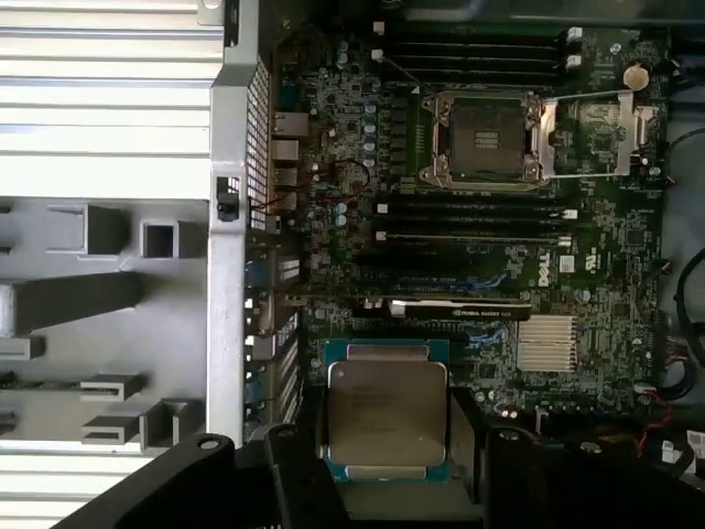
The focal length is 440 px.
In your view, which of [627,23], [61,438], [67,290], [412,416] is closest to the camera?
[412,416]

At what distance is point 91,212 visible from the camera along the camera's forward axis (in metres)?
0.328

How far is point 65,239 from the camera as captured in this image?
14.26 inches

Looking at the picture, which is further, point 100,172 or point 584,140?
point 100,172

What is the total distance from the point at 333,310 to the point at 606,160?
9.73 inches

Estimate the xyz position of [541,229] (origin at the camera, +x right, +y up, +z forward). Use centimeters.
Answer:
(14.8, 3.1, 34.1)

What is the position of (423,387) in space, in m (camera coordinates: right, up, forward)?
(0.025, -0.042, 0.157)

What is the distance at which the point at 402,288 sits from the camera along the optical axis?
0.346 meters

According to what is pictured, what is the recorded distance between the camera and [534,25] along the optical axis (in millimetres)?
334

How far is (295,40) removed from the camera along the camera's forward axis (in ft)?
1.109

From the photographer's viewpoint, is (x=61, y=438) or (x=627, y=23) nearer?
(x=627, y=23)

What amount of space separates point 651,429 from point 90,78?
52.6 cm

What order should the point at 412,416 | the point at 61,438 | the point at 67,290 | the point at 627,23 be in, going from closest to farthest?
the point at 412,416, the point at 67,290, the point at 627,23, the point at 61,438

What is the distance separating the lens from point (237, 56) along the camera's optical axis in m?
0.206

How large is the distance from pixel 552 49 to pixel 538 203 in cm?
12.0

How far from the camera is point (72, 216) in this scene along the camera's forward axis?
1.186 feet

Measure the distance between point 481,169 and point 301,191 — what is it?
14.2 cm

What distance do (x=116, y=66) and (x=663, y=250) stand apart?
0.485 meters

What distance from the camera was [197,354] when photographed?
0.367 m

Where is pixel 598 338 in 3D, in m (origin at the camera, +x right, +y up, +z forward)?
(0.198, -0.056, 0.349)

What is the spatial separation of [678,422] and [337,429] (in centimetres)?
34.3

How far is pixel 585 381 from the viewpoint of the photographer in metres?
0.349
